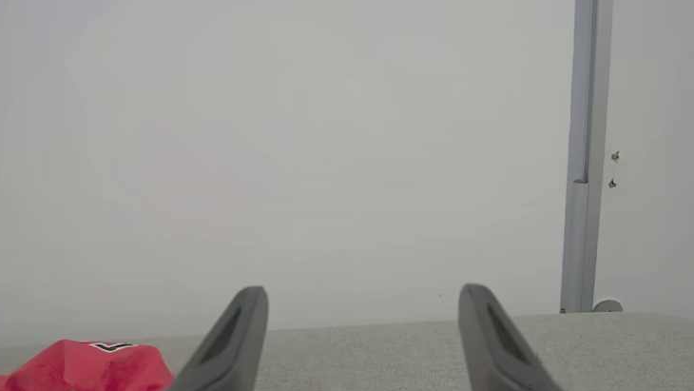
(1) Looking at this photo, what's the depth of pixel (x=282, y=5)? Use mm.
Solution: It's 557 mm away.
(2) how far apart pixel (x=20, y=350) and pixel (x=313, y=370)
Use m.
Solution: About 0.382 m.
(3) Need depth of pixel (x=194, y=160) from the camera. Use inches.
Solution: Pixel (x=194, y=160) sits about 23.9 in away.
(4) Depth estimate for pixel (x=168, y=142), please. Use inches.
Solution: I'd estimate 23.6 in.
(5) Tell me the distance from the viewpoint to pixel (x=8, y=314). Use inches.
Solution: Roughly 26.3 in.
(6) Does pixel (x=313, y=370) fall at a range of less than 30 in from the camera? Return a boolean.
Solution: true
